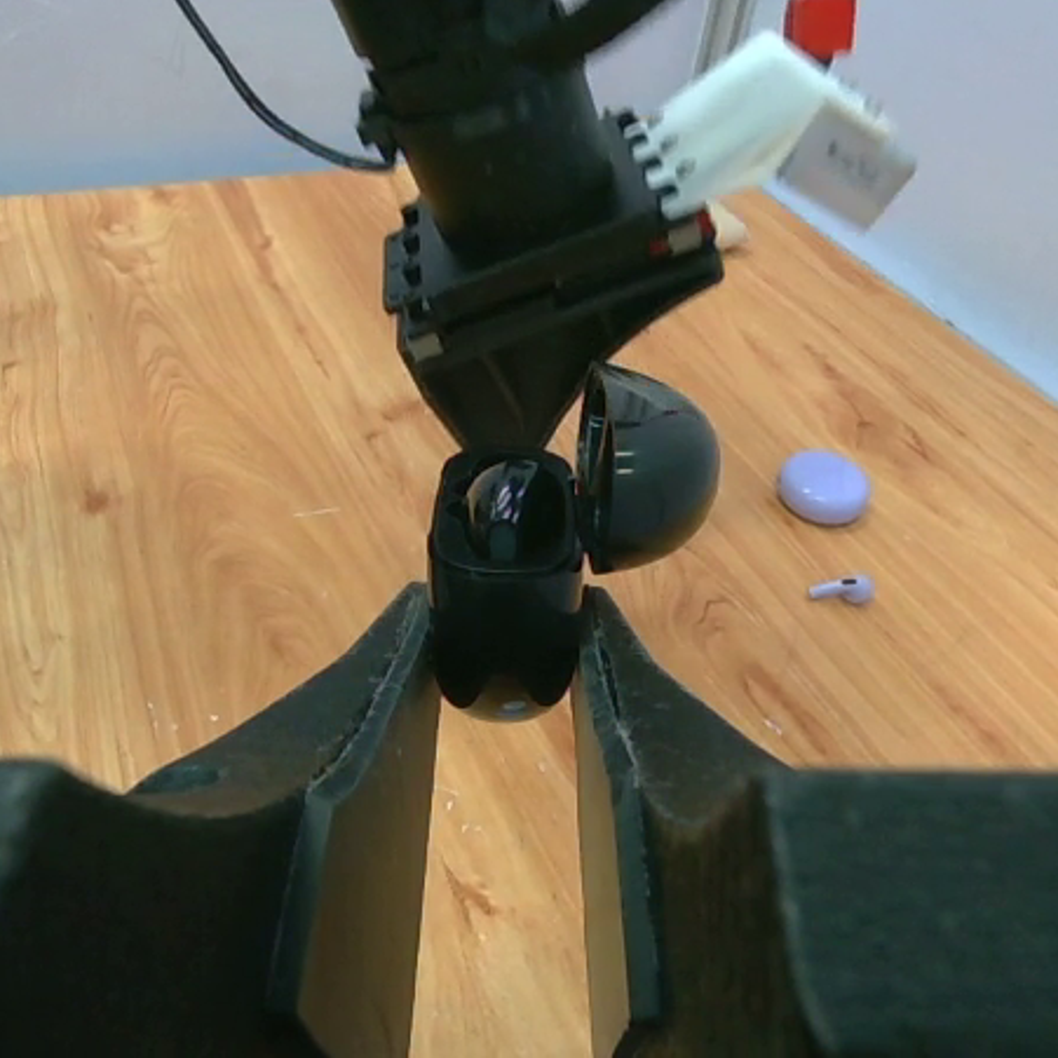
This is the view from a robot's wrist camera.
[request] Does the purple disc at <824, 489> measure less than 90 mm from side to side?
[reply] yes
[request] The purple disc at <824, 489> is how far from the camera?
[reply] roughly 488 mm
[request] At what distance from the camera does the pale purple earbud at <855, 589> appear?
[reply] roughly 448 mm
